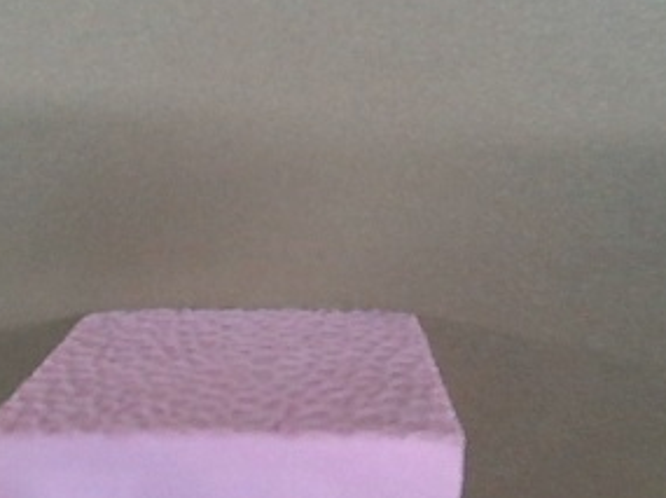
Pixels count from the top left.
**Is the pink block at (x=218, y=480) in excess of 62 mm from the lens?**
Yes

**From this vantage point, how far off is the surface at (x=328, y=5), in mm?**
151

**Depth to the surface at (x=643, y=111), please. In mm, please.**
156

